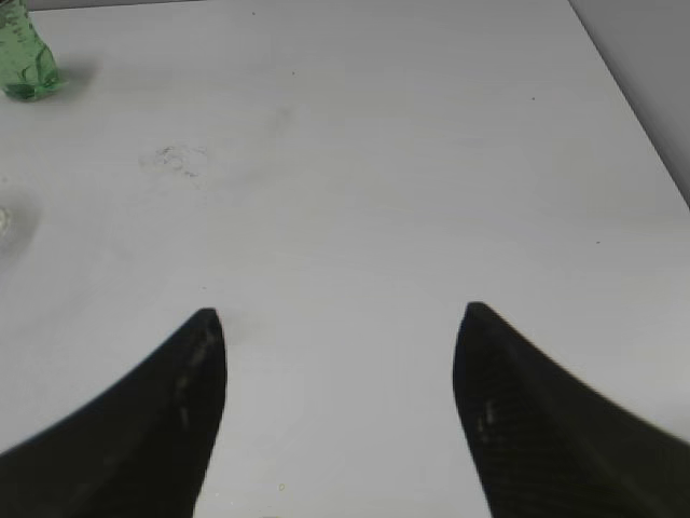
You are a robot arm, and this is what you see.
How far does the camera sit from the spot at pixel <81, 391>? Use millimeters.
348

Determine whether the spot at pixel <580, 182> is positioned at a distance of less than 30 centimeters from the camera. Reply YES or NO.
NO

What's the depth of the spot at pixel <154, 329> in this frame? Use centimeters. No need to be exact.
37

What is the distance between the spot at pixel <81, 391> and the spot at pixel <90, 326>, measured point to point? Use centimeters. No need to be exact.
5

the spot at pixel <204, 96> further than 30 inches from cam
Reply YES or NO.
NO

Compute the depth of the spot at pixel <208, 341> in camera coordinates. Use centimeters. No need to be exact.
10

